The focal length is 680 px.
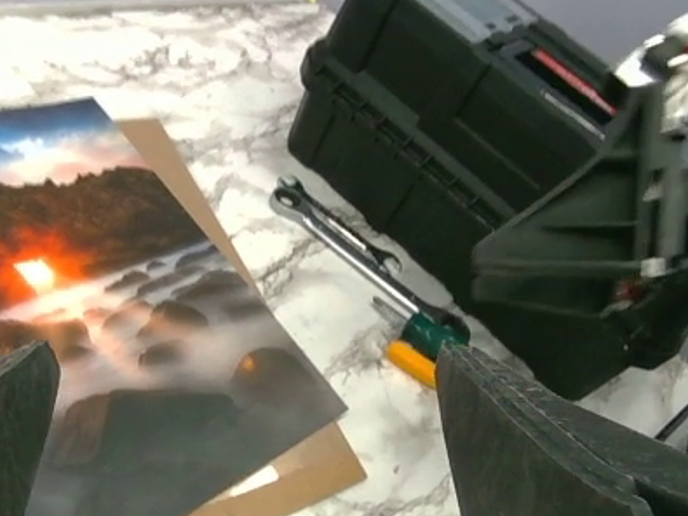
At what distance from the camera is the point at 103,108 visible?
0.66 m

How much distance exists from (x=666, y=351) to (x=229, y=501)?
36.9cm

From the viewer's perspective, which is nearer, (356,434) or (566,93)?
(356,434)

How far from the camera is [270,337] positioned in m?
0.55

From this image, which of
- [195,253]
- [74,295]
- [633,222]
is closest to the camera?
[633,222]

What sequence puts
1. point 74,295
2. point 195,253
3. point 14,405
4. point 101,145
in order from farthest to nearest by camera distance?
point 101,145 → point 195,253 → point 74,295 → point 14,405

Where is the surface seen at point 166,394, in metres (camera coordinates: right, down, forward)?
(-0.127, 0.098, 0.477)

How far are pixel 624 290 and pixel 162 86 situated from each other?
0.52m

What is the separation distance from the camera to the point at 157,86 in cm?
71.6

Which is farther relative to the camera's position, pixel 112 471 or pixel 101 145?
pixel 101 145

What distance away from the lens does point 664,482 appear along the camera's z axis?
7.7 centimetres

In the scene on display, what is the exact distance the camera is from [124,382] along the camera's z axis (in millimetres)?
469

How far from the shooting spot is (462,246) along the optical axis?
63.9 centimetres

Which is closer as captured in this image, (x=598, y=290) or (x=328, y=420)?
(x=598, y=290)

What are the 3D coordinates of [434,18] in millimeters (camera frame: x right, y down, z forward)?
(75, -202, 590)

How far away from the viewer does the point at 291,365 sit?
0.54 meters

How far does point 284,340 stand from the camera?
0.56 m

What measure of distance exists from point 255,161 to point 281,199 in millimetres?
60

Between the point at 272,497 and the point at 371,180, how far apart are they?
1.073 ft

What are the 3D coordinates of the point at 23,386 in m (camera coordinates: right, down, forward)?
(-0.061, 0.025, 0.125)

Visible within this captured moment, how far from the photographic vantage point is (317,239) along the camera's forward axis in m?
0.66

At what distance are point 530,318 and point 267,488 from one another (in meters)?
0.29

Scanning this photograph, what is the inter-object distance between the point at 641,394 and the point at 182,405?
470mm
